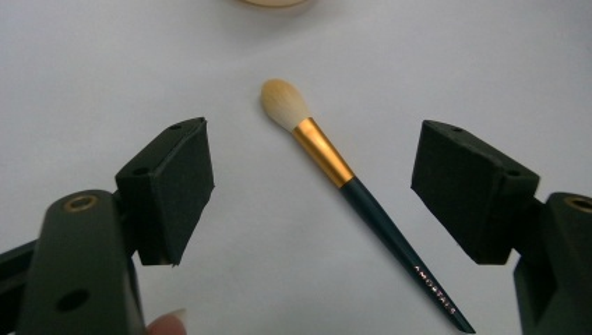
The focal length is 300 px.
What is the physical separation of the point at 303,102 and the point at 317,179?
4.9cm

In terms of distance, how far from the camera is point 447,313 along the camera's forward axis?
166mm

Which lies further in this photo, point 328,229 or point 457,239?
point 328,229

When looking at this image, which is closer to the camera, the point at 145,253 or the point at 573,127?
the point at 145,253

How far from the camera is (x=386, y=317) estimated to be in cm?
16.2

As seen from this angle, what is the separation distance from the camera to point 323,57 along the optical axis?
0.22m

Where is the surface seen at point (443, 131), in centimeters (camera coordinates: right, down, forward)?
(4.8, -1.2, 9.8)

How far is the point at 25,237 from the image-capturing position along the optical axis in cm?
14.8

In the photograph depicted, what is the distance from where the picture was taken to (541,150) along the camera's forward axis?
0.22 meters

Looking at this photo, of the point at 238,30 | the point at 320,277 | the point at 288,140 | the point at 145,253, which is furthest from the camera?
the point at 238,30

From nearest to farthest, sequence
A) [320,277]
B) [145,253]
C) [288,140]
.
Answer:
1. [145,253]
2. [320,277]
3. [288,140]

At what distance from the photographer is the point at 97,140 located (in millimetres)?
172

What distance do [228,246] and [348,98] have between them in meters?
0.13

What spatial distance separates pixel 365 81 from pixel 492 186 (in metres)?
0.16

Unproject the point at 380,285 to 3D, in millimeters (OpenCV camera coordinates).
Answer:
(47, 65, 167)

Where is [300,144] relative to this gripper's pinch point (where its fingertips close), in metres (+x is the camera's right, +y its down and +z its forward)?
(-0.002, -0.010, 0.083)

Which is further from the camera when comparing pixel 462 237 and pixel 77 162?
pixel 77 162

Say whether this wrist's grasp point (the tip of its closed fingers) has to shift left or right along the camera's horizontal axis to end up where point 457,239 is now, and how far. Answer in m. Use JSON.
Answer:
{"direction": "right", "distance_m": 0.044}

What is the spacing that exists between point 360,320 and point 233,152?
0.384 ft

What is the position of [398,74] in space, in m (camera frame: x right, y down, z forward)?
(0.077, -0.070, 0.228)

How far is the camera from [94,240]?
0.198ft

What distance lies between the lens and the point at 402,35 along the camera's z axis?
0.24 metres

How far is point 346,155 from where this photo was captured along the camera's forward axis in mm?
195

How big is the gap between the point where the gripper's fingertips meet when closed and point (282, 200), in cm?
7.4

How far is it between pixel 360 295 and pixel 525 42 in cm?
26.8

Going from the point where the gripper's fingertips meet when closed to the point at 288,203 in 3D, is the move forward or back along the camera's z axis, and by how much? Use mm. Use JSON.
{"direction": "forward", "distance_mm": 69}

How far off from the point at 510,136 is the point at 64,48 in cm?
31.3
